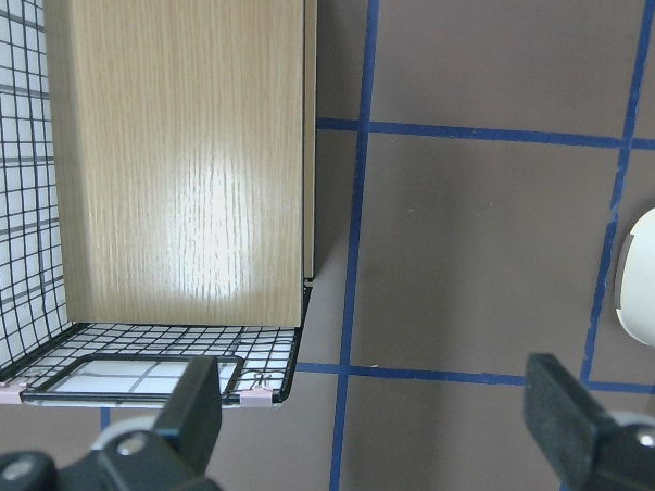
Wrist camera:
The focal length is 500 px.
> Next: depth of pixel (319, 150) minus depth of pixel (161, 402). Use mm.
137
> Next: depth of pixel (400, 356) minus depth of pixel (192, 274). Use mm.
85
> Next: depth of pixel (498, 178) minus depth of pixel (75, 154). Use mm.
70
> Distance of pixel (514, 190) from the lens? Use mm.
474
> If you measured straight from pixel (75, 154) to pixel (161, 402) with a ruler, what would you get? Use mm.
211
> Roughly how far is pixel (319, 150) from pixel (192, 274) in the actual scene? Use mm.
162
